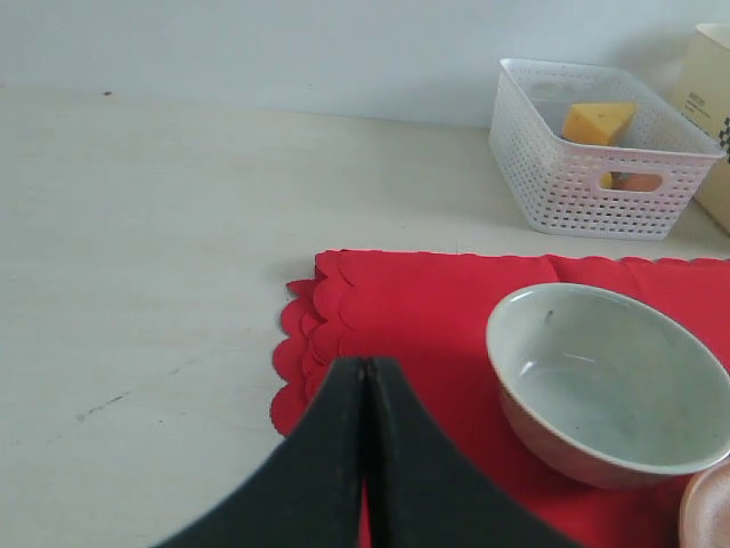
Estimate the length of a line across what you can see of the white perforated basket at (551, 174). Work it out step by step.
True size ~ 22.0 cm
Edge pixels: (490, 142), (715, 161)
Size in the image = sqrt((715 - 490)**2 + (161 - 142)**2) = 226 px
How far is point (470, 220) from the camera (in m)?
0.506
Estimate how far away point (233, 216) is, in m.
0.473
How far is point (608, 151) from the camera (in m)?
0.444
